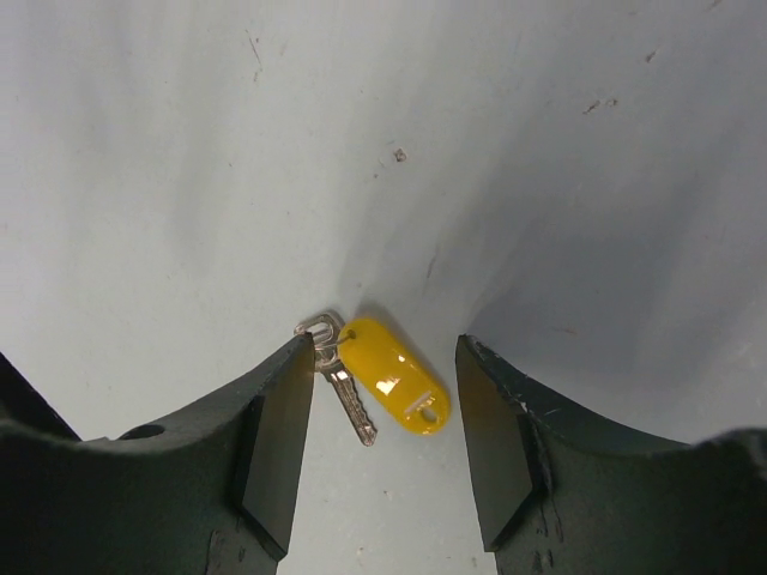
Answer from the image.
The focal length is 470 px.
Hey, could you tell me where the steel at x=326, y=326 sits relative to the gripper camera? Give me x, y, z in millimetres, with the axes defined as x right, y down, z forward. [-24, 14, 180]
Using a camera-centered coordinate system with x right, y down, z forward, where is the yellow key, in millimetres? [8, 36, 161]
